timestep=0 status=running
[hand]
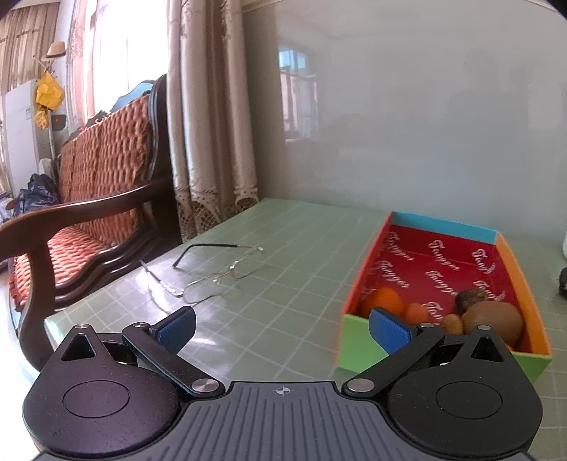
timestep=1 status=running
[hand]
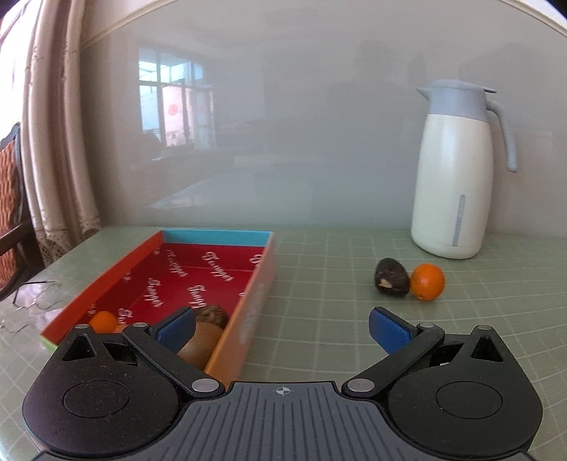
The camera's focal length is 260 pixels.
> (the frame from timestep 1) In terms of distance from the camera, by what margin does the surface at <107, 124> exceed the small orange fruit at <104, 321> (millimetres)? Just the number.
320
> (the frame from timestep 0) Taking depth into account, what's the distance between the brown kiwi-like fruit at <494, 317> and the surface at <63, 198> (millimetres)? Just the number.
2041
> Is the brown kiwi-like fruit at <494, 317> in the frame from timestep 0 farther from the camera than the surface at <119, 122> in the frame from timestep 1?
No.
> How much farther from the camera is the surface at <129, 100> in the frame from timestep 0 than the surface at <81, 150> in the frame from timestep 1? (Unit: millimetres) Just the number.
273
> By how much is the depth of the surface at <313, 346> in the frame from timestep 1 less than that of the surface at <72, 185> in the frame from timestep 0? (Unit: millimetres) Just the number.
931
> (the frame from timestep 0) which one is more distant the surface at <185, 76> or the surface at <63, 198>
surface at <63, 198>
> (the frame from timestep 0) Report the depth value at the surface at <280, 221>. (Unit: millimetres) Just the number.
507
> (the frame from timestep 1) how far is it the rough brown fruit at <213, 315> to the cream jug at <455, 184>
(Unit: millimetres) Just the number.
356
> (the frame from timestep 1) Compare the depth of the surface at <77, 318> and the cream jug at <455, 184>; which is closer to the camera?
surface at <77, 318>
